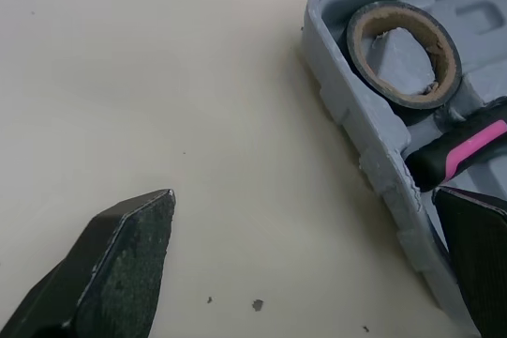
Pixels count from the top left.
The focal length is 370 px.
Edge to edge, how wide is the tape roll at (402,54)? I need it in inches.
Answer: 1.6 in
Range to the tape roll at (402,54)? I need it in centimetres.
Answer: 11.6 cm
